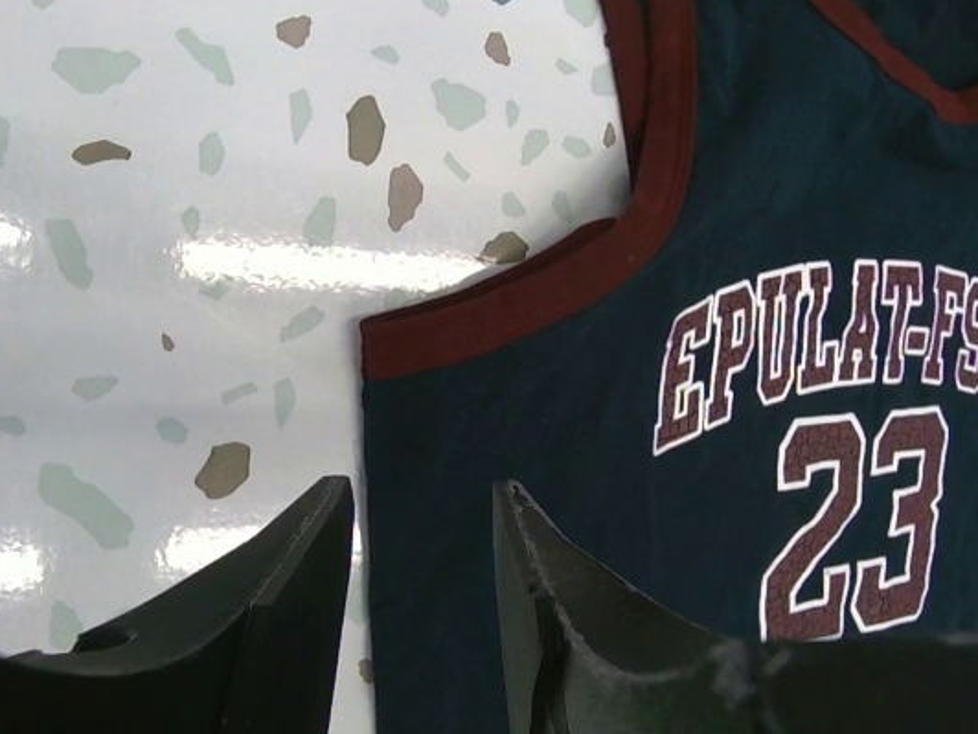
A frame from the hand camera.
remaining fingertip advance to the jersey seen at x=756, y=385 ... 11.5 centimeters
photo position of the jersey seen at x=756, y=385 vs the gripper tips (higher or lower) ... higher
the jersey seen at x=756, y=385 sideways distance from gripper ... 13.4 centimeters right
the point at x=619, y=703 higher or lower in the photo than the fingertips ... lower
